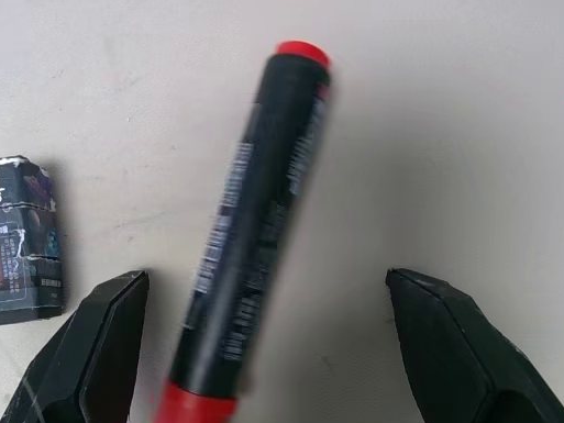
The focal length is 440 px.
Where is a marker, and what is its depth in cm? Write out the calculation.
Pixel: (275, 149)
Endpoints: (202, 260), (270, 280)
Apparent size = √((270 − 202)² + (280 − 260)²) = 71 px
True size ≈ 1.9 cm
Depth = focal length × true size / apparent size = 440 × 1.9 / 71 = 11.8 cm
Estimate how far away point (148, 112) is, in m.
0.123
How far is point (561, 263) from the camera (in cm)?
11.9
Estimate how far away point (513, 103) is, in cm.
12.2
